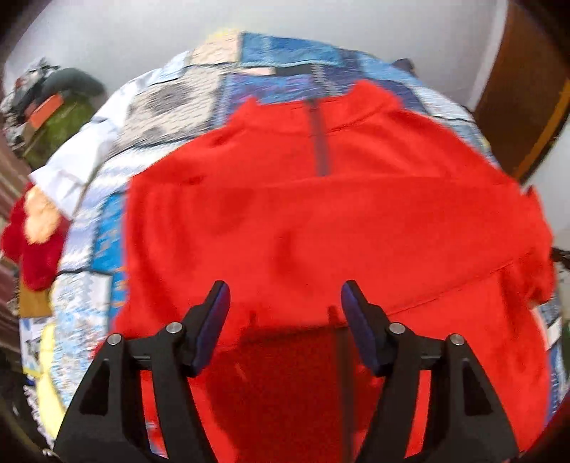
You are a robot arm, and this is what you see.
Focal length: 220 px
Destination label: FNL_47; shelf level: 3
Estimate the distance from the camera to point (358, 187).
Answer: 0.212 m
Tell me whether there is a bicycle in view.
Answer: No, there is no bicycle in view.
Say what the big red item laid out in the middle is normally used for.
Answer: Wearing to keep warm
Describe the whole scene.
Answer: A red garment with long sleeves is spread out on a surface covered with patterned fabric in blue, white and grey. Black gripper fingers reach in from the bottom edge, and there are some blurry items off to the left side.
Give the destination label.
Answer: FNL_47
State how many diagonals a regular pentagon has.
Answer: A regular pentagon has five diagonals.
